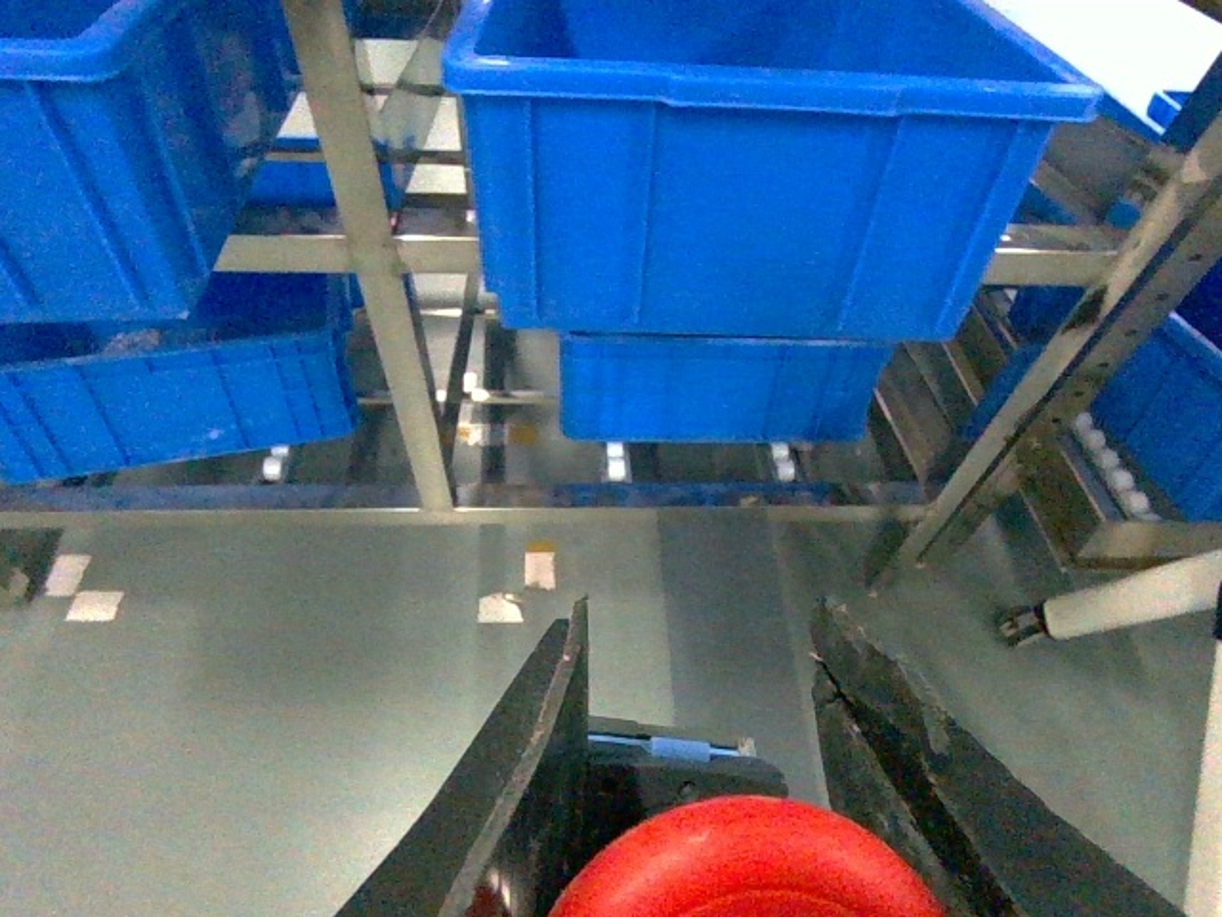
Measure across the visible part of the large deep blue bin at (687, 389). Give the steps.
True size ≈ 40.0 cm
Edges: (563, 387), (872, 393)
Size in the image = √((872 − 563)² + (393 − 387)²) = 309 px
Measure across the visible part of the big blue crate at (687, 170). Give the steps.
True size ≈ 32.5 cm
Edges: (474, 170), (1032, 170)
Size in the image = 1032 − 474 = 558 px
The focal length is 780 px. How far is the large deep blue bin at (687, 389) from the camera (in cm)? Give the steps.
Distance = focal length × true size / size in the image = 780 × 40.0 / 309 = 101.0 cm
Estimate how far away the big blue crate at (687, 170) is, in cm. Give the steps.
Distance = focal length × true size / size in the image = 780 × 32.5 / 558 = 45.4 cm
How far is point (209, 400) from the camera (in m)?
0.924
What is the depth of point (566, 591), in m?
1.193
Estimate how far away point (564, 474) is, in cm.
131.1
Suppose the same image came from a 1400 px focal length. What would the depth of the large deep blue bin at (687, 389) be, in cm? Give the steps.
Distance = focal length × true size / size in the image = 1400 × 40.0 / 309 = 181.2 cm
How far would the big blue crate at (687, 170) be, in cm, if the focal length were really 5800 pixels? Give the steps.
Distance = focal length × true size / size in the image = 5800 × 32.5 / 558 = 337.8 cm
